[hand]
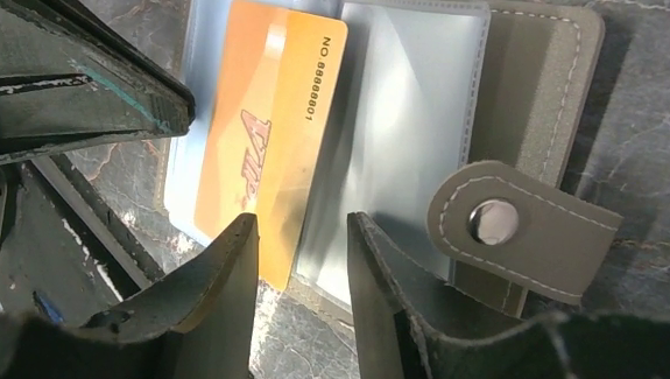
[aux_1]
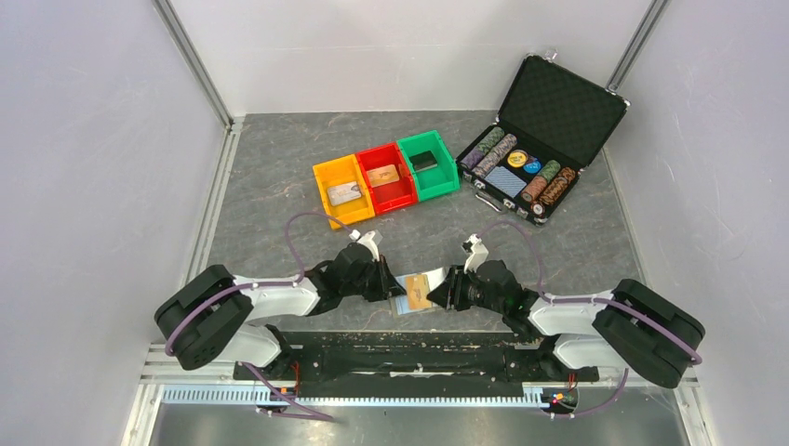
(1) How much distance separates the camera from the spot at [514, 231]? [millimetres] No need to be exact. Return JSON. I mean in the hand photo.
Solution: {"estimate_mm": 105}
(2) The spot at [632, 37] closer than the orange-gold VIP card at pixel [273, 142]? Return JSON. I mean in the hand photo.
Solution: {"estimate": true}
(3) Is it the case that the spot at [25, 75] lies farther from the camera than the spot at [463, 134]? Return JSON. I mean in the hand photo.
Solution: {"estimate": true}
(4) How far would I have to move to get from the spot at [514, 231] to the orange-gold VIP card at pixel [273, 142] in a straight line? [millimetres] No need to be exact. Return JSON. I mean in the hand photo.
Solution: {"estimate_mm": 82}
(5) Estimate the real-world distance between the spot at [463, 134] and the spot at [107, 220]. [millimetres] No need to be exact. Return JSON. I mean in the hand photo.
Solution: {"estimate_mm": 215}
